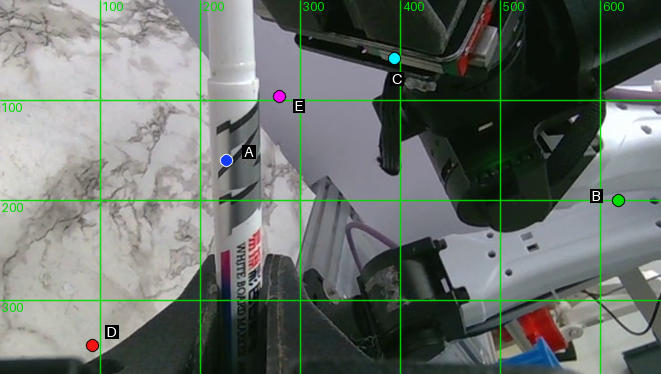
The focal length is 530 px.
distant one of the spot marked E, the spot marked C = The spot marked E.
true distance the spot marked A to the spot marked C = 72 mm.
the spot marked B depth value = 421 mm.
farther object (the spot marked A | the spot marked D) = The spot marked D.
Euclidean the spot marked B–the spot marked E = 415 mm.
